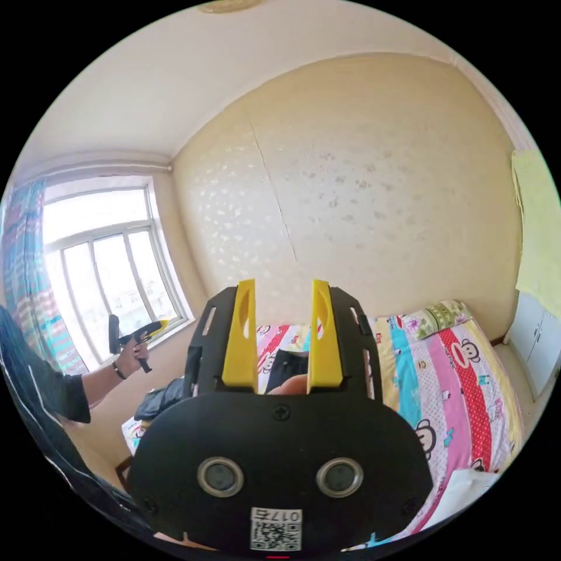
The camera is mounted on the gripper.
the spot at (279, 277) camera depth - 155 centimeters
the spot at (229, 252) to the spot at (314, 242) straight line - 94 centimeters
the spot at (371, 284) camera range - 117 centimeters
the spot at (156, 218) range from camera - 168 centimeters
